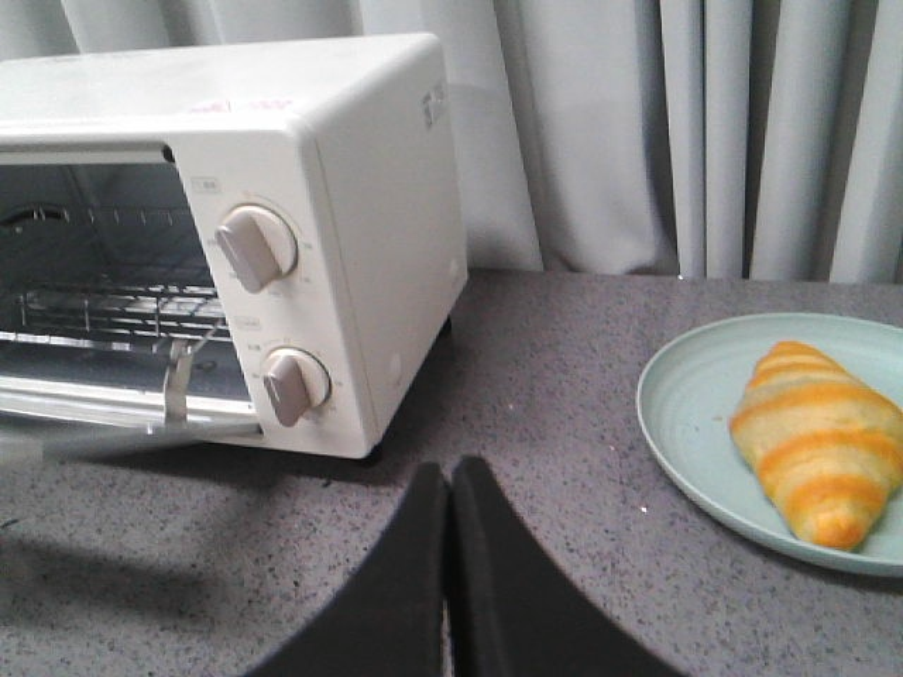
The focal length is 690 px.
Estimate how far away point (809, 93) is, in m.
0.476
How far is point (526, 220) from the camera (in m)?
0.592
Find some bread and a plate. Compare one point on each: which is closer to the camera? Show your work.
Bread: at (820, 437), depth ≈ 32.9 cm
Plate: at (692, 387), depth ≈ 43.3 cm
Depths: 32.9 < 43.3
Closer: bread
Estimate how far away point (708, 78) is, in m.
0.488
